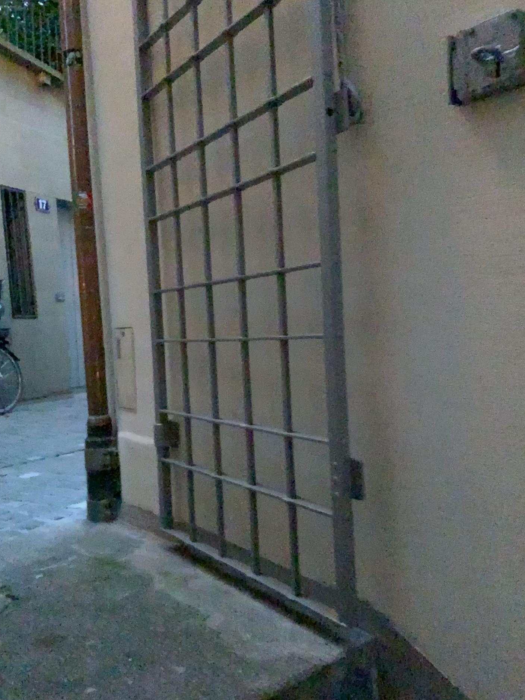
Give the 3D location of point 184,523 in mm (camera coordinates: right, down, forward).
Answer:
(-245, 545, 1877)

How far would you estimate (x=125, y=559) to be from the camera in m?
1.75

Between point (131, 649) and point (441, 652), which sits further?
point (131, 649)

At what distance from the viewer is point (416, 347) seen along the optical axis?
3.74 feet

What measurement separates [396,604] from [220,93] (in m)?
1.29

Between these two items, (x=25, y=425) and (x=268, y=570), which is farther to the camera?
(x=25, y=425)

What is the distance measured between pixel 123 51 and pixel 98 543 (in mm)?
1615

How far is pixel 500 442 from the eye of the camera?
101 cm

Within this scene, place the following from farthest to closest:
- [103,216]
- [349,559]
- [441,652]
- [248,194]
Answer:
1. [103,216]
2. [248,194]
3. [349,559]
4. [441,652]

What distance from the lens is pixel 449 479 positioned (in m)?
1.10

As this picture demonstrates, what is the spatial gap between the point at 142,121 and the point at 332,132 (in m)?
0.88

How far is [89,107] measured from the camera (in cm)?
223

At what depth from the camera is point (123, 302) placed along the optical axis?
81.7 inches

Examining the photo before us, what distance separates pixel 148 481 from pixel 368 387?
105 centimetres

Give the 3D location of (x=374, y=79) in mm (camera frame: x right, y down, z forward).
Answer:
(220, -531, 1164)

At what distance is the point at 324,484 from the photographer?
53.2 inches

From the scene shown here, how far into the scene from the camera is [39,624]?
4.55 feet

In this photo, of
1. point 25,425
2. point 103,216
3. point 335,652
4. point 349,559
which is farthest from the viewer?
point 25,425

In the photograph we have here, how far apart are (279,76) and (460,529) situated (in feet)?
3.48

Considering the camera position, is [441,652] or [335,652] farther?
[335,652]

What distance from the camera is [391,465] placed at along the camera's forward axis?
1207 millimetres

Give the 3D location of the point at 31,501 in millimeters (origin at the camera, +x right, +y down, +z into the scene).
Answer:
(-952, 622, 2455)

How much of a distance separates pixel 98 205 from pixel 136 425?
0.87 metres
